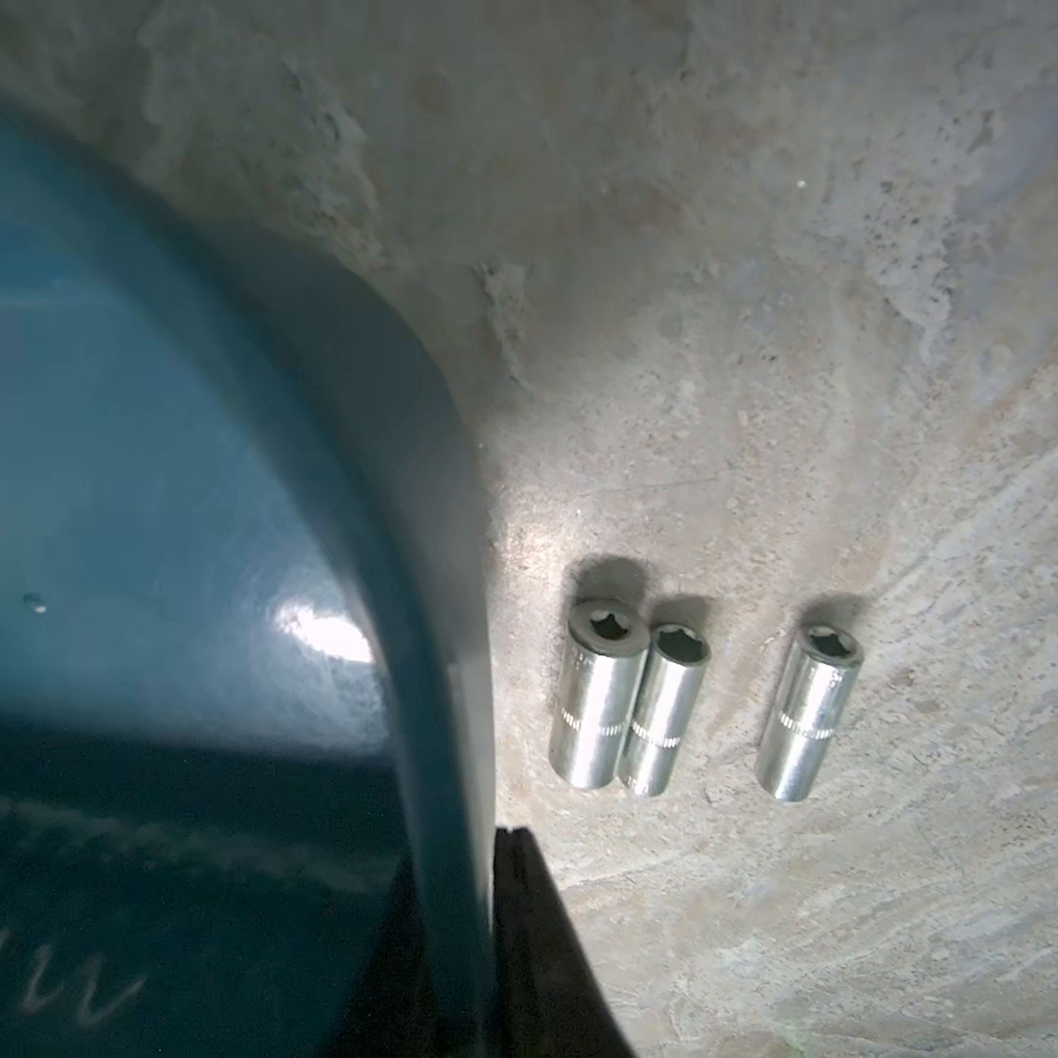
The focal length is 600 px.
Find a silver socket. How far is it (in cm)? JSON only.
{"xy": [607, 629], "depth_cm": 14.7}
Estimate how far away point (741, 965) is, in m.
0.247
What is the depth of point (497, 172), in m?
0.108
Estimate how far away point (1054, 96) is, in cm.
9.8
